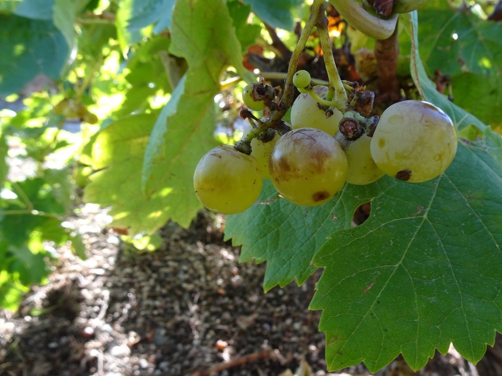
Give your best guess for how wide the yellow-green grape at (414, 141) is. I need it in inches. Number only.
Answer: 0.7
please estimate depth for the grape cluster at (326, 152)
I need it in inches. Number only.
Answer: 4.1
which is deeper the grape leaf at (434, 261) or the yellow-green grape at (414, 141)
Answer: grape leaf
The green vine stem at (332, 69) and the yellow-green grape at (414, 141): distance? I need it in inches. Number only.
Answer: 1.0
